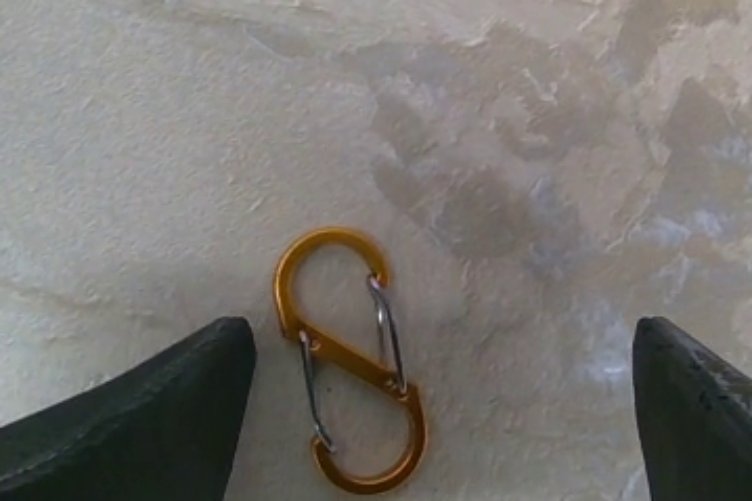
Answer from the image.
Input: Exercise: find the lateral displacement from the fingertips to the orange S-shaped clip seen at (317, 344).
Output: left 2.4 cm
